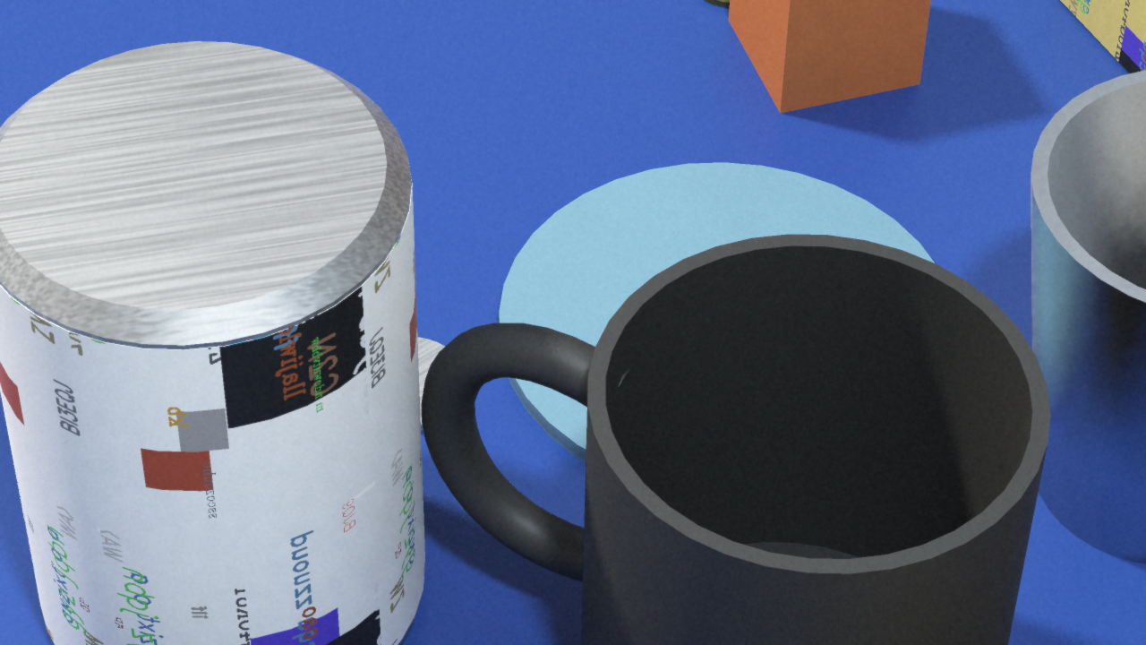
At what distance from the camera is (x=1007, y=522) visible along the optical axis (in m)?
0.47

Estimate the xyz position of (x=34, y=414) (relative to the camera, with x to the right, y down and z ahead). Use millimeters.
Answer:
(-91, 15, 487)

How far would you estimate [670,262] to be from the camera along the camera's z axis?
0.62m

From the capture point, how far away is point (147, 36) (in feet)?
2.22

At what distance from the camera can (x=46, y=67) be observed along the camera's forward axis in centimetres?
66.8

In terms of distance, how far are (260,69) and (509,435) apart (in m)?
0.12

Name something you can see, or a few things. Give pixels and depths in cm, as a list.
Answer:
- mug (774, 451): 54.7 cm

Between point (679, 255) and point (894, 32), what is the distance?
78mm

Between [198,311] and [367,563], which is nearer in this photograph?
[198,311]

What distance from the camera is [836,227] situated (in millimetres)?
629

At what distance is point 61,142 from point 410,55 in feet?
0.64

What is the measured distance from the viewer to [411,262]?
492mm

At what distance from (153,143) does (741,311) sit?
0.358 feet

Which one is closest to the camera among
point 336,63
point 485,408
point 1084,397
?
point 1084,397

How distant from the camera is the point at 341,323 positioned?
472 mm

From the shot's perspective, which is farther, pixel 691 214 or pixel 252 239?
pixel 691 214

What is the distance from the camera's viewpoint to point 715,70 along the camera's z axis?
0.67m

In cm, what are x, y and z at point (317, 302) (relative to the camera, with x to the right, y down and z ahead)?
(-4.1, -0.3, 46.6)
